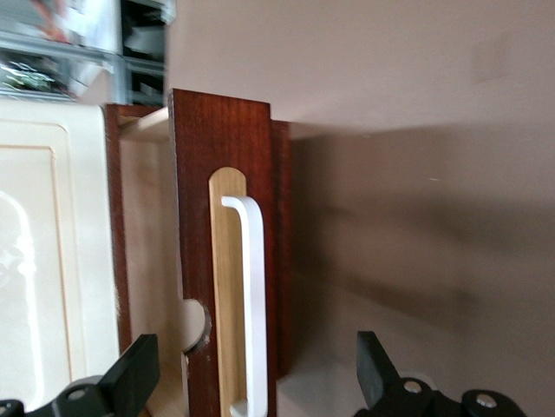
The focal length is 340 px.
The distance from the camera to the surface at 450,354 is 0.27 metres.
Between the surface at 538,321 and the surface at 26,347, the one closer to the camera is the surface at 538,321.
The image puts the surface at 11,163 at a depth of 0.27 metres.
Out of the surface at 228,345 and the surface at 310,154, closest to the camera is the surface at 228,345.
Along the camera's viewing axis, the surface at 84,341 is 0.31 metres out.
